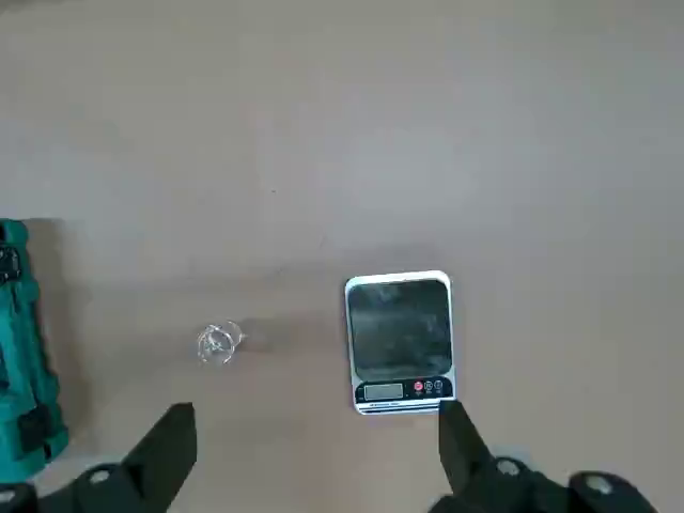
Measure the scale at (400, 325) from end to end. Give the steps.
True span ≈ 20.4 cm
Edge pixels: (397, 273), (404, 411)
Span in pixels = √((404 - 397)² + (411 - 273)²) = 138 px
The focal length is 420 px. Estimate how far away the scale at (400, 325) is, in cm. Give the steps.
Depth = focal length · true span / span in pixels = 420 · 20.4 / 138 = 62.1 cm
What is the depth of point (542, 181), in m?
0.579
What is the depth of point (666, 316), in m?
0.598
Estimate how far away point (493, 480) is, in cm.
9.2
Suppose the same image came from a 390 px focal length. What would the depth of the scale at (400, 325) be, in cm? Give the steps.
Depth = focal length · true span / span in pixels = 390 · 20.4 / 138 = 57.7 cm
